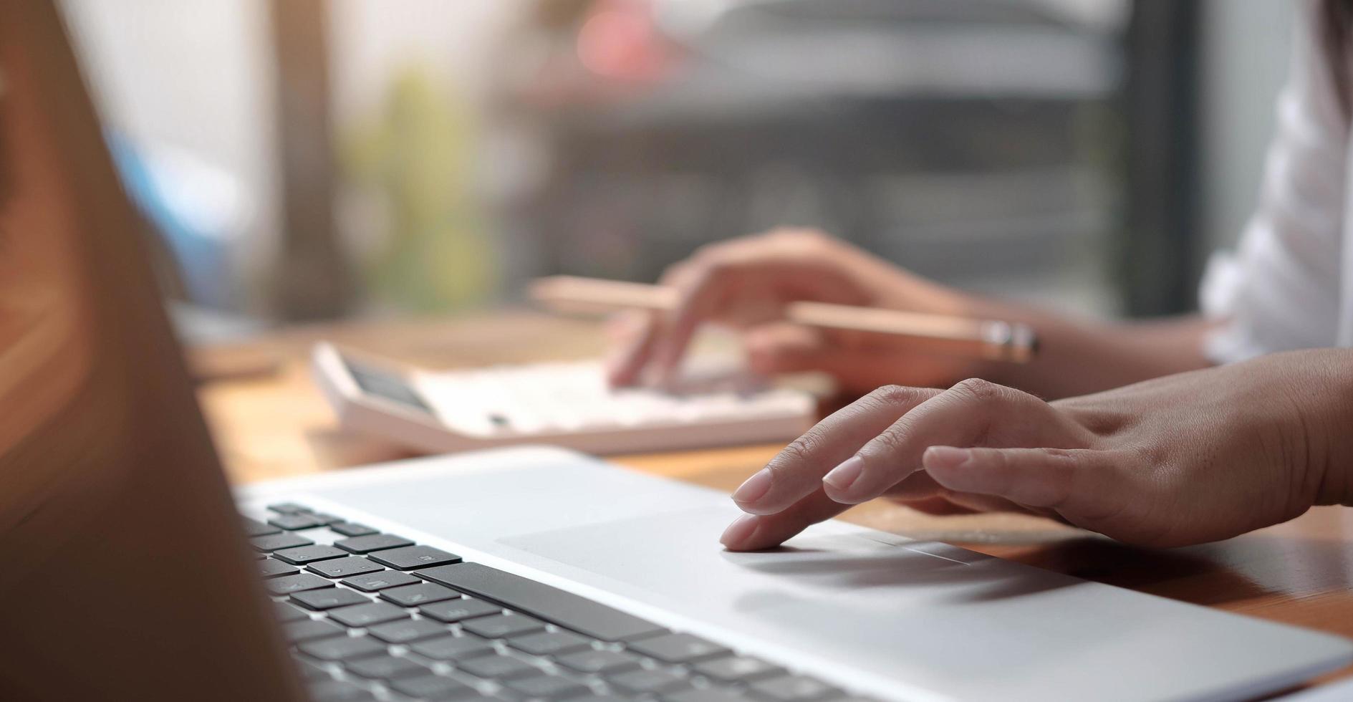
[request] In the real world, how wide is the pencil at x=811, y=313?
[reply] approx. 0.8 centimeters
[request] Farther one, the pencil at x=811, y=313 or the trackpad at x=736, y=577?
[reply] the pencil
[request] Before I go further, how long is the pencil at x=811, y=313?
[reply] approx. 20.3 centimeters
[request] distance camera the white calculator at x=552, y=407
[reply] approx. 72.8 centimeters
